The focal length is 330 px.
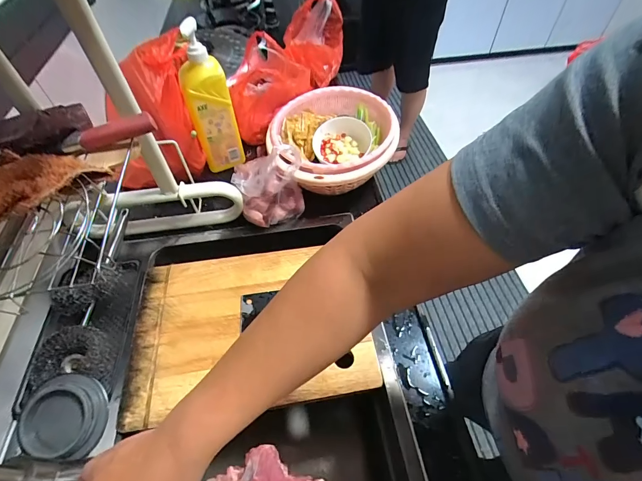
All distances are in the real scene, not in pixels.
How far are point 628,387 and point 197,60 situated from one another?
26.75 inches

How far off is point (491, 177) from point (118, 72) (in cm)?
45.6

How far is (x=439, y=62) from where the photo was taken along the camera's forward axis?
1910 millimetres

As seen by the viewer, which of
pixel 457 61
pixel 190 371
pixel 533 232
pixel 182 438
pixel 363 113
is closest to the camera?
pixel 533 232

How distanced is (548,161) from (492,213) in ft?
0.125

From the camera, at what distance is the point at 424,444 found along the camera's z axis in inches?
17.00

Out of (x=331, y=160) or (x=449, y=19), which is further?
(x=449, y=19)

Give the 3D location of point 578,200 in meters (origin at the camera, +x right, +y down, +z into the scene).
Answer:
(0.137, -0.021, 0.177)

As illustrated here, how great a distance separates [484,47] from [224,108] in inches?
82.73

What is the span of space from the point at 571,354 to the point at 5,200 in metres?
0.513

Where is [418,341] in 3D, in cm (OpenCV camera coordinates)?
(14.8, 15.3, 50.6)

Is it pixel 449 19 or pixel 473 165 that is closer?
pixel 473 165

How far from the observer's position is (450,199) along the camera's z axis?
0.212 meters

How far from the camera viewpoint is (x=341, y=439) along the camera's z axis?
592mm

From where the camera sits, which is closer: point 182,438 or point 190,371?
point 182,438

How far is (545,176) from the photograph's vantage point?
181 millimetres

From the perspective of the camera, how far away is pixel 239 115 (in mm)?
736

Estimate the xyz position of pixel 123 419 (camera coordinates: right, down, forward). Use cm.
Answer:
(-26.4, 23.9, 44.5)

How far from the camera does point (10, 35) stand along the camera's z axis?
55.1 centimetres

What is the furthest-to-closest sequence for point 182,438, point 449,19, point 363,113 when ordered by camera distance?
point 449,19
point 363,113
point 182,438

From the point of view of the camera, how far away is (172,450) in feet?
0.826

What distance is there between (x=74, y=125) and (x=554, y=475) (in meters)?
0.622

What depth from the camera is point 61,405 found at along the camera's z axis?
422 mm
